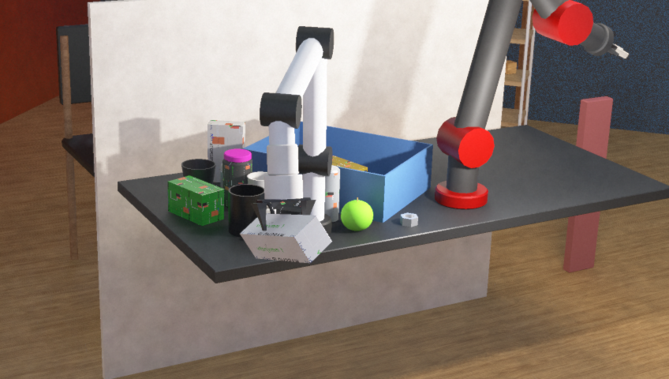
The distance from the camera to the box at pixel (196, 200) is 2.77m.
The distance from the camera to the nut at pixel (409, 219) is 2.81m.
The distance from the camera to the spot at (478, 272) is 3.97m.
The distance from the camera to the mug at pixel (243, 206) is 2.69m.
